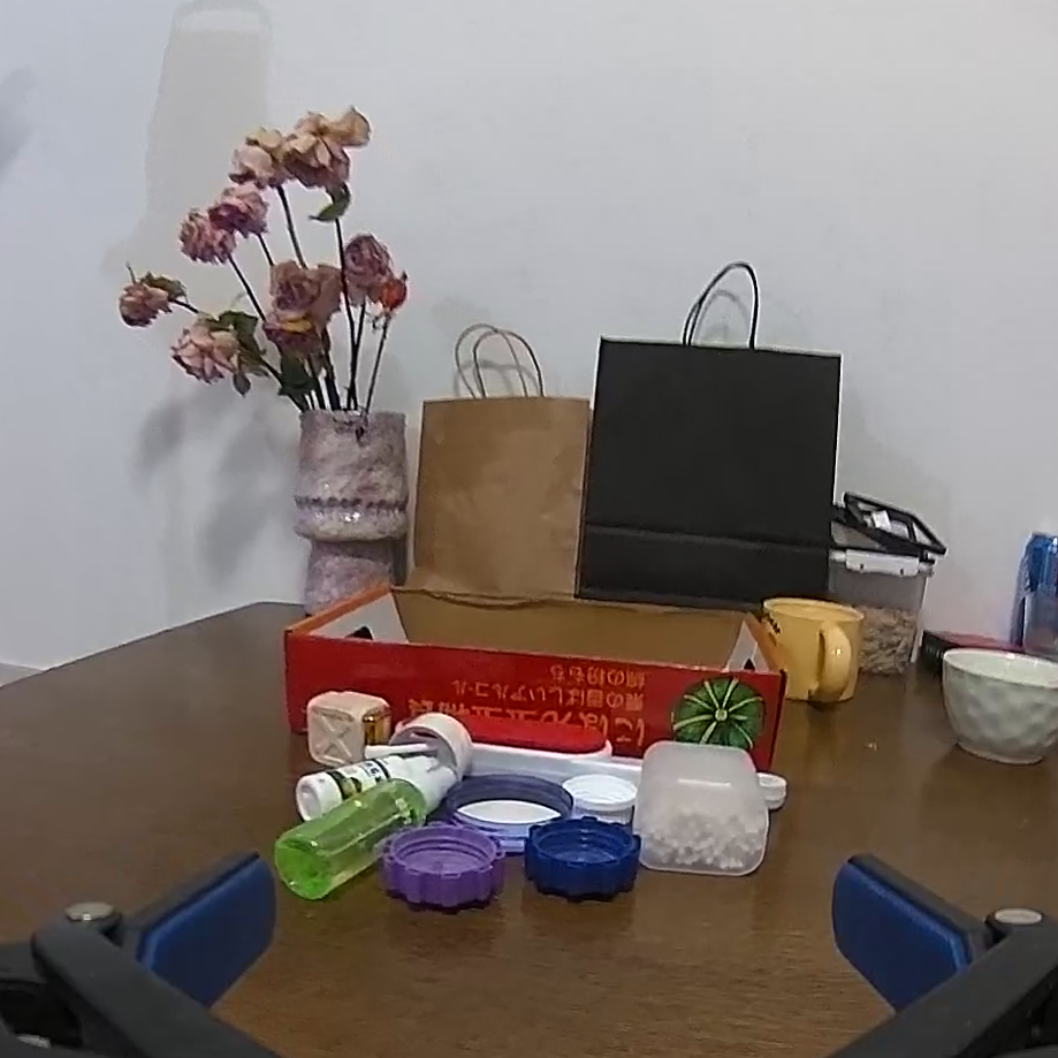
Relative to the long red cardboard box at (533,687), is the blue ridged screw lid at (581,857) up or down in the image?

down

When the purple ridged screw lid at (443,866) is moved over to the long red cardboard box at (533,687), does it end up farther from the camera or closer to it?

farther

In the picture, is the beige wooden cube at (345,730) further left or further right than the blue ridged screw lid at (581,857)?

left

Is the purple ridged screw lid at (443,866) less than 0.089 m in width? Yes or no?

yes

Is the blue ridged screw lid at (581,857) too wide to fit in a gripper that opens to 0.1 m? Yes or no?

no

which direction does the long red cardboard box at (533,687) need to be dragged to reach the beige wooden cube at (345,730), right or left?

left

